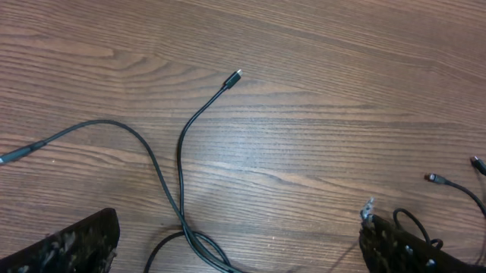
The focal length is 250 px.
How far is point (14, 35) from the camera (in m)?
0.287
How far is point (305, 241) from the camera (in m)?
0.321
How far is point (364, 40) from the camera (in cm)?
39.0
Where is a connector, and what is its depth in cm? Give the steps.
Position in the image: (231, 80)
Edges: (224, 87), (241, 70)
Span in pixels = sqrt((241 - 224)**2 + (87 - 70)**2) = 24 px
Real span ~ 3.4 cm
Depth = focal length * real span / span in pixels = 250 * 3.4 / 24 = 35.4 cm
